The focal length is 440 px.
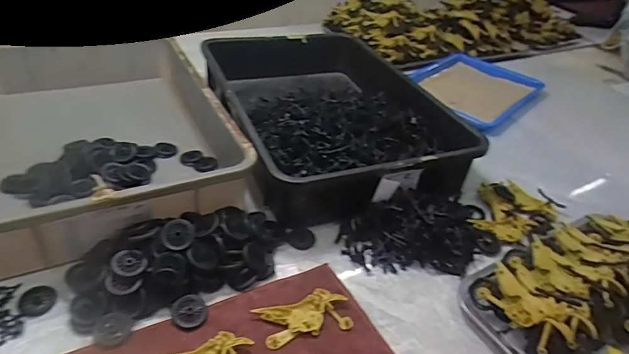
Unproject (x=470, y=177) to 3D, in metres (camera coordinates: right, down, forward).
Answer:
(0.264, 0.001, 0.747)

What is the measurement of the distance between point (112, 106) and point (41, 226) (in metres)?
0.444

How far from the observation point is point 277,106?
821 mm

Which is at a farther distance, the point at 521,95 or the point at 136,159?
the point at 521,95

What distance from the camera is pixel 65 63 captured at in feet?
2.849

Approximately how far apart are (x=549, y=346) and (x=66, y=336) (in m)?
0.512

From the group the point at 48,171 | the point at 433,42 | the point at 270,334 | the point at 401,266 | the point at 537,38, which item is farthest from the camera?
the point at 537,38

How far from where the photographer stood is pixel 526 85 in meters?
1.093

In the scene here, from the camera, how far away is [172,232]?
52.0cm

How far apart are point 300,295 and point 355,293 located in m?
0.075

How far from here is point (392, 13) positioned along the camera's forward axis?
1203 millimetres

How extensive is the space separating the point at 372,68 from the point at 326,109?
250 millimetres

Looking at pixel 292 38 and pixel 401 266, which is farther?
pixel 292 38

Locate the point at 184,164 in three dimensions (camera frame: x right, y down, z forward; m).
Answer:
(-0.215, -0.021, 0.733)

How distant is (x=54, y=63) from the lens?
2.815 feet

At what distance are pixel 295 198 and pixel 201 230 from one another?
0.135m

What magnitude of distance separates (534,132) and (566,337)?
0.584m

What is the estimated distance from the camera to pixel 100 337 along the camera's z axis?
46.4 centimetres

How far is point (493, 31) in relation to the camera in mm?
1330

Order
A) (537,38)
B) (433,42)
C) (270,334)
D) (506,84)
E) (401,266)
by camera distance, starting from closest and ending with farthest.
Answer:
(270,334) < (401,266) < (506,84) < (433,42) < (537,38)

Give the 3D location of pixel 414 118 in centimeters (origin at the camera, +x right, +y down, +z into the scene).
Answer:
(18.4, -10.8, 81.0)

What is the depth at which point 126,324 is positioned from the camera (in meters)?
0.484

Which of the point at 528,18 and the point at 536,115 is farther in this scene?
the point at 528,18
